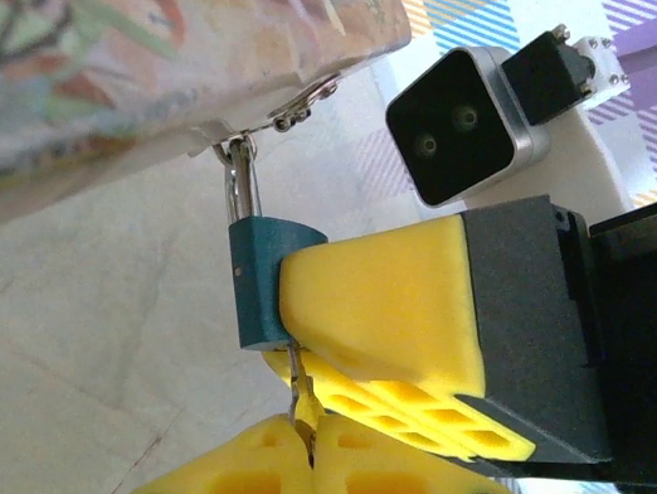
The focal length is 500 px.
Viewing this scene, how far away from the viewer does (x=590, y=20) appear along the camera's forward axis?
556mm

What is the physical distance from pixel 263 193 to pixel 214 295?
73 mm

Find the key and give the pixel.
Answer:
(298, 391)

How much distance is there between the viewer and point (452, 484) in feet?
0.21

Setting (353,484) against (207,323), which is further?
(207,323)

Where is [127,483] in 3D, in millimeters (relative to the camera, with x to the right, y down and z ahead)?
(-51, 60, 122)

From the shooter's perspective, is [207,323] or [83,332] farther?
[207,323]

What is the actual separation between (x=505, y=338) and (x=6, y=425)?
10.2cm

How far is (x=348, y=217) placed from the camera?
1.115 feet

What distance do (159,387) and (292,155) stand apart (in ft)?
0.56

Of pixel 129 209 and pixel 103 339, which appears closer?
pixel 103 339

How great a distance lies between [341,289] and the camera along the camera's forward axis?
0.298ft

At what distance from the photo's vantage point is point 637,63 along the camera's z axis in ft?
1.80

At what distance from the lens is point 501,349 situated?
0.294 feet

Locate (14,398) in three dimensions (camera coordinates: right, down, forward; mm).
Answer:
(-67, 33, 102)

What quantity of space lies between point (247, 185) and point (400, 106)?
9.8 cm

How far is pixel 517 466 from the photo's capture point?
0.406 ft

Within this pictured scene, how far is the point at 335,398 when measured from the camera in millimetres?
109
